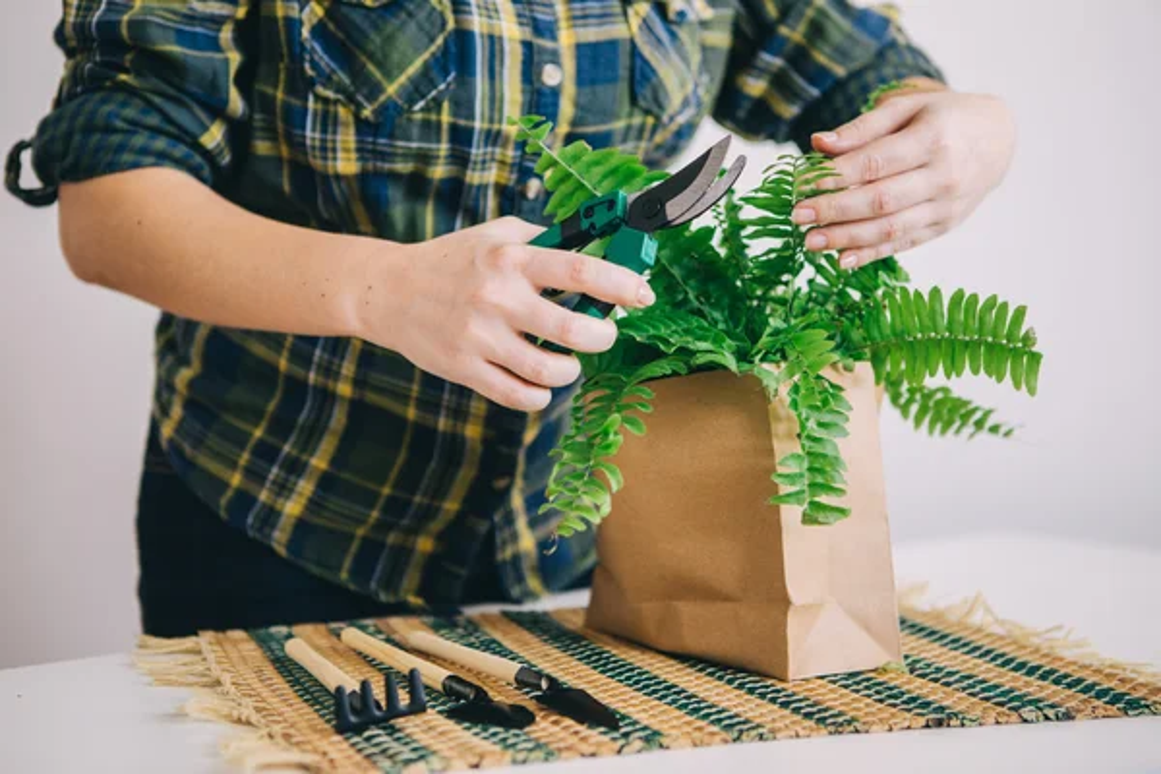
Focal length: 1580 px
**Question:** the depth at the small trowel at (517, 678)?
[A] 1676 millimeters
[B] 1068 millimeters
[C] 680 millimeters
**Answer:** B

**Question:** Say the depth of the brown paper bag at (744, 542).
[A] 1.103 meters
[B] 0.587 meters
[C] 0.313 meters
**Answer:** A

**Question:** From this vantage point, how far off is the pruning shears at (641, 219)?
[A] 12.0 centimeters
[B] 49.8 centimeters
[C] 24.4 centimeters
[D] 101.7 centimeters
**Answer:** D

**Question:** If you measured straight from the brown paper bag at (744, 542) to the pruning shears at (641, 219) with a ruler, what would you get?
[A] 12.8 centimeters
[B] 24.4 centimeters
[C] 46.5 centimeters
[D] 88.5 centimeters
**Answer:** B

